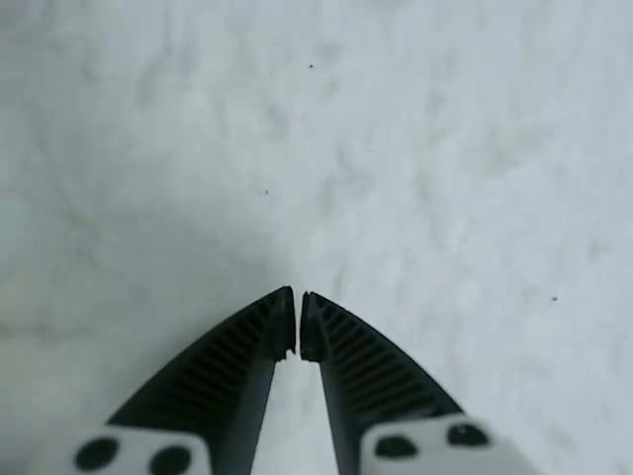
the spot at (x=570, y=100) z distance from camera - 15.0 centimeters
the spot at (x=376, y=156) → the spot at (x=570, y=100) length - 6.9 centimeters
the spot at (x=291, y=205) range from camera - 13.9 centimeters
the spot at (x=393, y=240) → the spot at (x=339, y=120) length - 4.2 centimeters
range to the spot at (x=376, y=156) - 14.3 centimeters
